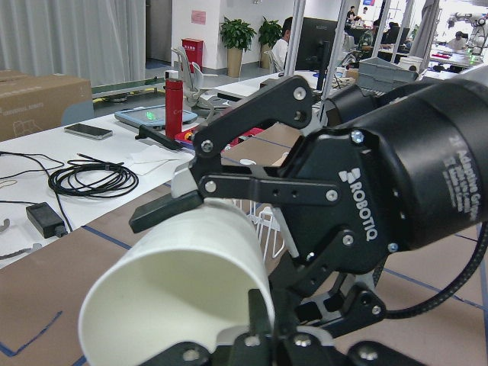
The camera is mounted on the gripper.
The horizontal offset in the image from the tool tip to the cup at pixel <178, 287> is 5.1 centimeters left.
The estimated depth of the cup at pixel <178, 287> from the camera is 20.0 centimeters.
